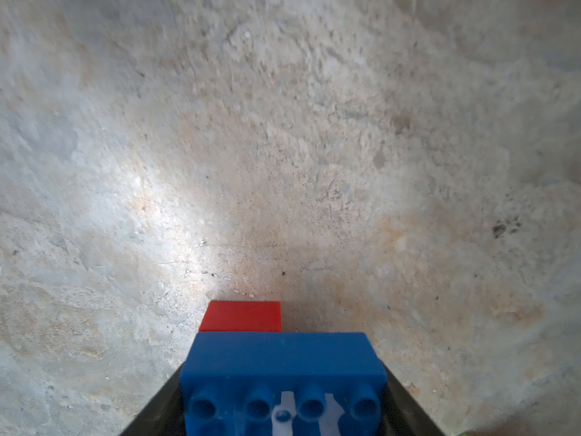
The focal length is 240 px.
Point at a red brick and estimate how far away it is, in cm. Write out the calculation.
Pixel: (243, 315)
Edge pixels: (204, 316), (281, 316)
Size in pixels = 281 - 204 = 77 px
True size ≈ 3.2 cm
Distance from the camera = focal length * true size / size in pixels = 240 * 3.2 / 77 = 10.0 cm
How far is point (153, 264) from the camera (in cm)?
10.6
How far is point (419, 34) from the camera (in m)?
0.085
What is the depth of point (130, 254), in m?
0.105
